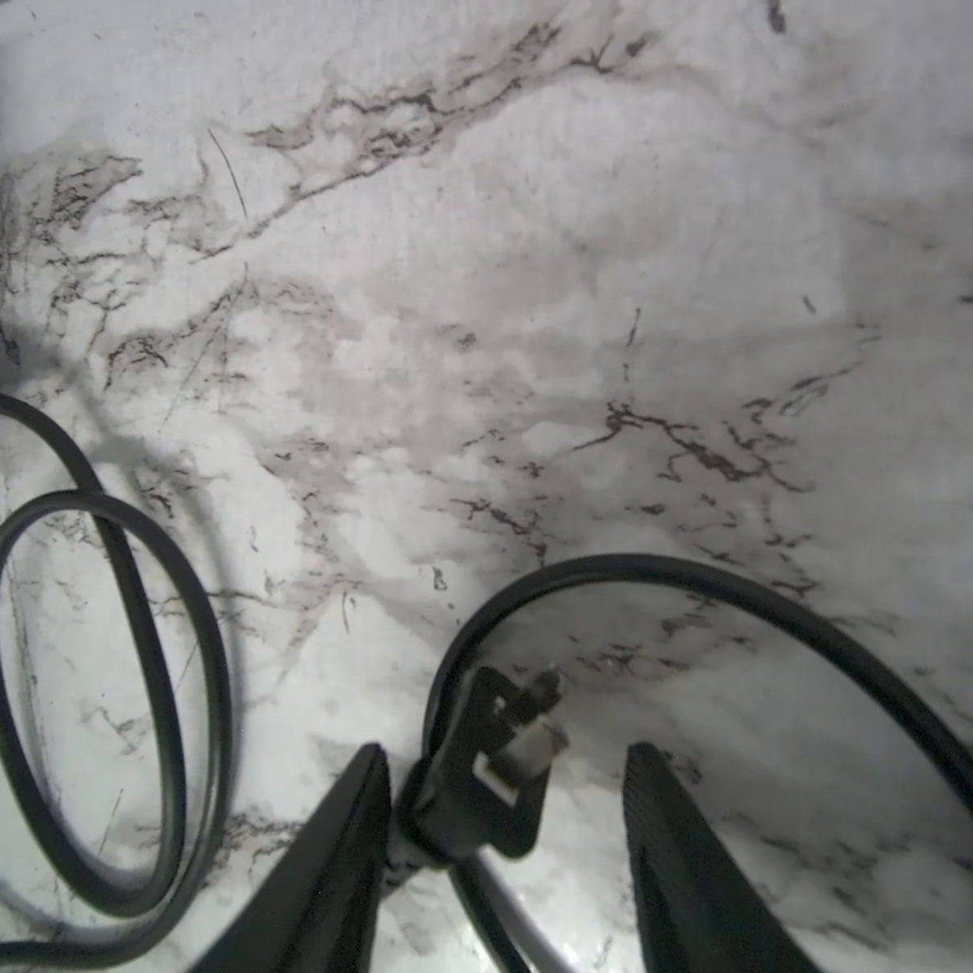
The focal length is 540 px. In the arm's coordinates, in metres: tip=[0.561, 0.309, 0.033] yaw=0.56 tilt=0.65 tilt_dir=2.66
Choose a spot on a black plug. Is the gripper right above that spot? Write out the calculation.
Black plug: pixel (473, 799)
Where the gripper would land: (513, 783)
Offset right in the image ≈ -0.003 m
Offset up in the image ≈ 0.002 m
Image right, in the arm's axes = (cos(yaw), sin(yaw)) = (cos(0.56), sin(0.56)) = (0.847, 0.531)
Image up, in the arm's axes = (-sin(yaw), cos(yaw)) = (-0.531, 0.847)
Move = offset right · image right + offset up · image up = -0.003 · (0.847, 0.531) + 0.002 · (-0.531, 0.847) = (-0.004, 0.000) m
Target = tip + move = (0.561, 0.309) + (-0.004, 0.000) = (0.557, 0.309) m
Distance to move = √((-0.004)² + 0.000²) = 0.004 m
Lined up (within 0.02 m)? 0.004 < 0.02, so yes
